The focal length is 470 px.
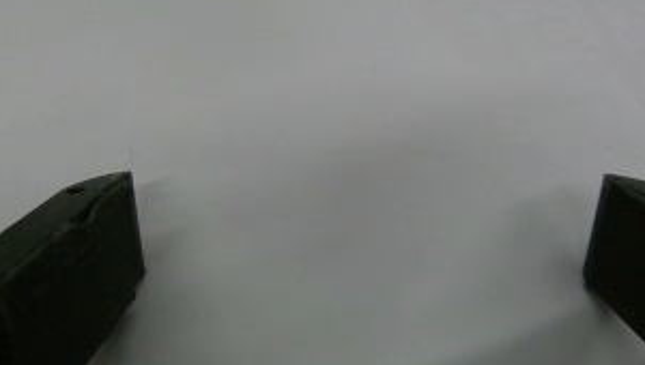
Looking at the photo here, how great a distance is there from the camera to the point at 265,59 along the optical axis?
0.428 feet

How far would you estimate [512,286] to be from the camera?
105 mm

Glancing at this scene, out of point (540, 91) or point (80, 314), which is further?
point (540, 91)

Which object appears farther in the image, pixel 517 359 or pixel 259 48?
pixel 259 48

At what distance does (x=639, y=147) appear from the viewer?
0.119 metres

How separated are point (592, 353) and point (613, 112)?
2.48 inches

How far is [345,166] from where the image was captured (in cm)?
11.7

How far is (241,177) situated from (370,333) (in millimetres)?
48

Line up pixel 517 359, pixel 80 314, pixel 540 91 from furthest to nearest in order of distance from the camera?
pixel 540 91, pixel 517 359, pixel 80 314

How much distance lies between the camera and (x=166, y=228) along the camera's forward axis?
4.36 inches

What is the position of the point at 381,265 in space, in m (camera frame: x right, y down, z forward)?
(0.013, 0.019, 0.107)

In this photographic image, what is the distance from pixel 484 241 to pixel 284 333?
0.050 meters

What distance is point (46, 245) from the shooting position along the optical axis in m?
0.063

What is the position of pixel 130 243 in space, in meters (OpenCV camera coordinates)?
(-0.035, 0.011, 0.085)

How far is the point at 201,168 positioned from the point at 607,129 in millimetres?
105

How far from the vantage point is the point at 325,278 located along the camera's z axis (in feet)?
0.348

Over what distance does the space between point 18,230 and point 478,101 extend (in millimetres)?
107

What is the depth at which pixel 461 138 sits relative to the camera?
12.0 centimetres

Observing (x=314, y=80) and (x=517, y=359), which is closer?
(x=517, y=359)

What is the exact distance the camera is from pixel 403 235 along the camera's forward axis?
11.0cm

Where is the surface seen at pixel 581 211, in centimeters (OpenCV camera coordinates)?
(6.2, 0.7, 11.2)

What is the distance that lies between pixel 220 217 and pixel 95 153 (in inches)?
1.51

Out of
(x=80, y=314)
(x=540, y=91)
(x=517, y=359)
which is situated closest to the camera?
(x=80, y=314)
